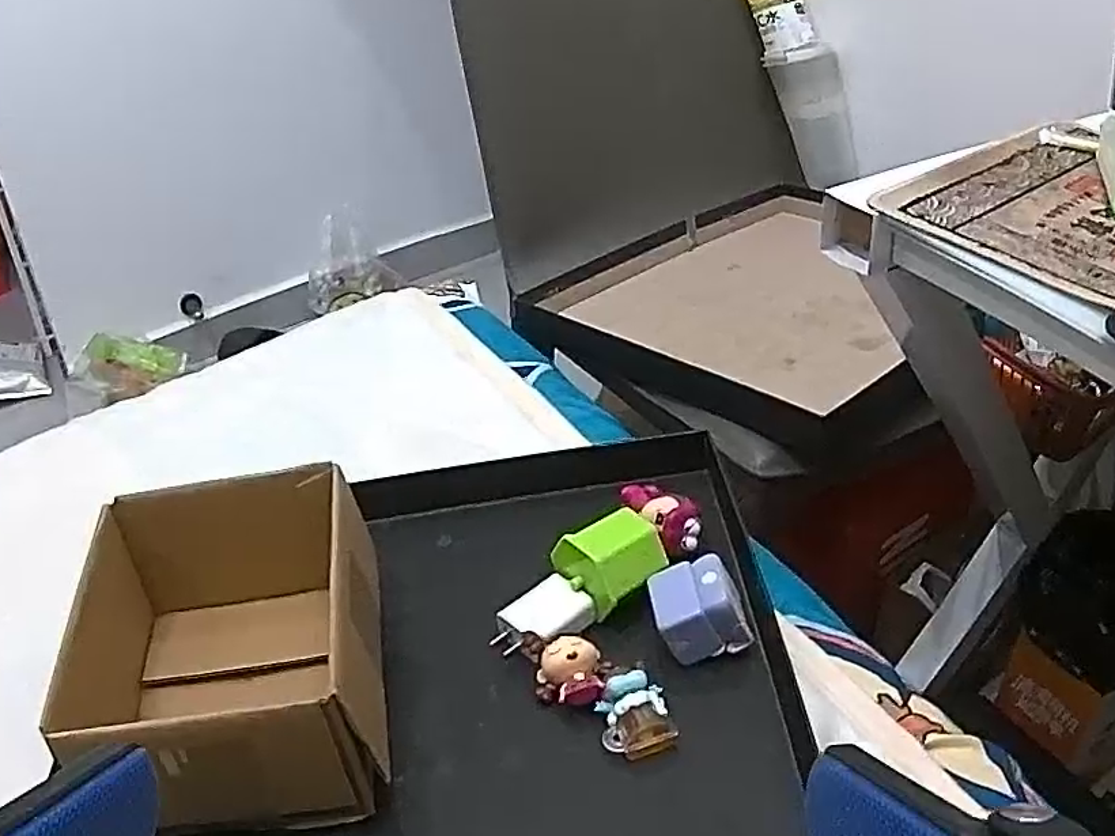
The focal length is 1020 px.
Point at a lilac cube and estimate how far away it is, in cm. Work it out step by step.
Location: (699, 611)
Endpoints: (679, 563), (714, 658)
Apparent span = sqrt((714 - 679)**2 + (658 - 563)**2) = 101 px
Actual span ~ 5.8 cm
Distance = focal length * actual span / apparent span = 1020 * 5.8 / 101 = 58.6 cm
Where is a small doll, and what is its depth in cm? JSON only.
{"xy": [570, 668], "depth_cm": 54.8}
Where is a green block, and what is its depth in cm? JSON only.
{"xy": [608, 556], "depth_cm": 57.9}
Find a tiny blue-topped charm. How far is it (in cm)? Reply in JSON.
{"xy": [638, 715], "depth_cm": 52.4}
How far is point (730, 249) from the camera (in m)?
1.03
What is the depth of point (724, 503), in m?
0.65
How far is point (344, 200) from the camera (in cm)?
187.0
